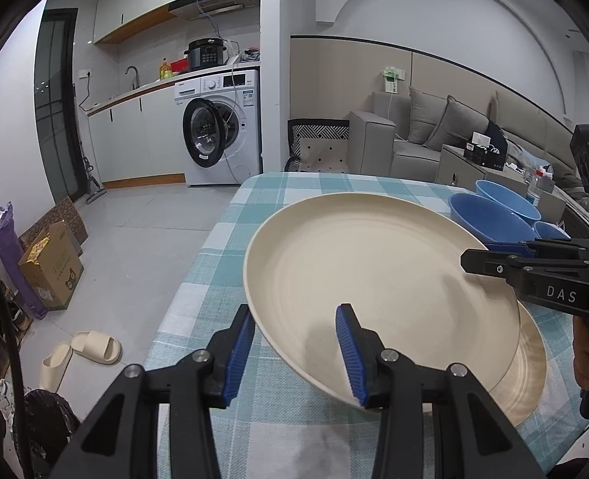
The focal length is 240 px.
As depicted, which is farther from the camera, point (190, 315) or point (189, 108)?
point (189, 108)

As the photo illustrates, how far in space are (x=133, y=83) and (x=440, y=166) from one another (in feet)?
9.333

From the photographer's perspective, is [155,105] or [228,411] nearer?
[228,411]

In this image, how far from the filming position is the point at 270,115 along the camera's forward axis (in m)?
1.427

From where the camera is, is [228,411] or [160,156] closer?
[228,411]

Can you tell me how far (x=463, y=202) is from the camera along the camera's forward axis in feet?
1.014

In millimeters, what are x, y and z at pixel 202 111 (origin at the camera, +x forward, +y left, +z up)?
(1298, 590, 829)

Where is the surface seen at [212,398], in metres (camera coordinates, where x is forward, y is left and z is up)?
(0.059, 0.026, -0.049)

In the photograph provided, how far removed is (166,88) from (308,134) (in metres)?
1.258

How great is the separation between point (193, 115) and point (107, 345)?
1.426 meters

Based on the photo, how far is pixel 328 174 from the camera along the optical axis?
1.919 feet

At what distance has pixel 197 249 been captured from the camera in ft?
3.623

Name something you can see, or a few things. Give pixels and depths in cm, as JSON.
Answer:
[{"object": "checked tablecloth", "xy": [258, 448], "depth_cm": 12.5}]

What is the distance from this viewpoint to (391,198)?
20.3 cm

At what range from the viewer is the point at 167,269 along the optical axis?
0.978 m

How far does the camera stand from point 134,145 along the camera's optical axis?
5.360ft

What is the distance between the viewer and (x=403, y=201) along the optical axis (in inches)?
7.89

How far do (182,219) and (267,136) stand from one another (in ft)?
2.549
